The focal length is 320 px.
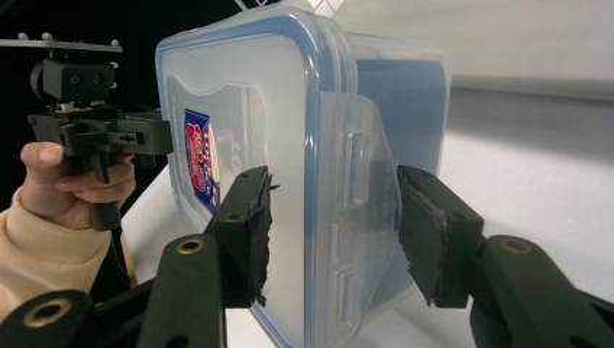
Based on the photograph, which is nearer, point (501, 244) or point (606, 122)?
point (501, 244)

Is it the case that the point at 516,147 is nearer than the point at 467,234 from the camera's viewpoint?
No

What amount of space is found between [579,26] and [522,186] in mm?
101

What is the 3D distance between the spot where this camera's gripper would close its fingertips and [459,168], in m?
0.12

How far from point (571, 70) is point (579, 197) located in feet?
0.24

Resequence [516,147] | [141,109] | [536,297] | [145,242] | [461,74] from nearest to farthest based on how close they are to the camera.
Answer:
[536,297]
[516,147]
[461,74]
[141,109]
[145,242]

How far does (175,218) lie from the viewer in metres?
0.39

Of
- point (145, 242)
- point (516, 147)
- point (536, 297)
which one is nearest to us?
point (536, 297)

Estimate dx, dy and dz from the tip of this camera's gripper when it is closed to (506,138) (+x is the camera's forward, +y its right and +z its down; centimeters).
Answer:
(7.7, 11.2, -2.8)

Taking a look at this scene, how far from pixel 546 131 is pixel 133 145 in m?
0.26

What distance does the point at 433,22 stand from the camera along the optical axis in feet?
0.87

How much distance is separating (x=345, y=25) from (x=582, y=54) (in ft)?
0.80

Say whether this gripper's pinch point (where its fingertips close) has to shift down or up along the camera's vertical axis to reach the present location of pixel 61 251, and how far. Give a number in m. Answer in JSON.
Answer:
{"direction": "down", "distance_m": 0.068}

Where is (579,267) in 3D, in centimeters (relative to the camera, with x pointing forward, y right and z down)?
(13.7, 12.0, 4.1)

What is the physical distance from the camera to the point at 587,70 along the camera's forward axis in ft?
0.54

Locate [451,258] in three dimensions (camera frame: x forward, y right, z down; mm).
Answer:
(72, 33, 20)

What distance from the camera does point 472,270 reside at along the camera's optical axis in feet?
0.23

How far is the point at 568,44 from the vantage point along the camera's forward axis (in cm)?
18.0

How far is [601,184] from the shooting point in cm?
14.8

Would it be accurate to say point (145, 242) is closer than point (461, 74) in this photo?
No

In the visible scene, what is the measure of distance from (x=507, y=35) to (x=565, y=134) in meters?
0.08

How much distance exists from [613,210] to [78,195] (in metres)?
0.36

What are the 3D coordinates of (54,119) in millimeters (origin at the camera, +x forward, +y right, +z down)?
(230, -186, -40)

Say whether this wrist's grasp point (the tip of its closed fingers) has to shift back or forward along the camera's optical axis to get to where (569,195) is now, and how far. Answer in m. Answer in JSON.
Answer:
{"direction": "forward", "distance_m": 0.041}

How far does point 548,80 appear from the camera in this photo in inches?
6.97

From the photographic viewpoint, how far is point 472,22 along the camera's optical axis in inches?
9.29

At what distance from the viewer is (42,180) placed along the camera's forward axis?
255mm
